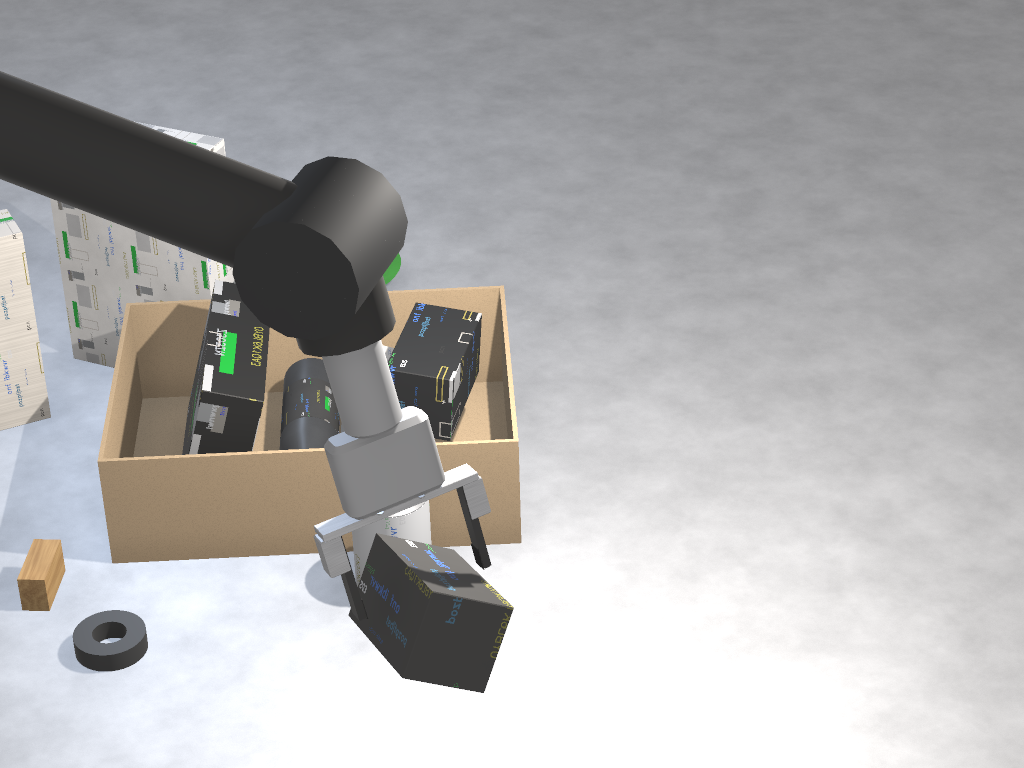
[INFO] camera range to the box seen at (431,613) (meters): 1.7
[INFO] the block seen at (41,575) depth from viewpoint (meters): 2.2
[INFO] farther from camera (the spot at pixel (101,130) vs the spot at pixel (31,203)): spot at pixel (31,203)
[INFO] the spot at pixel (80,254) depth value (meters): 2.5
[INFO] closest between the spot at pixel (495,429) and the spot at pixel (1006,77): spot at pixel (495,429)
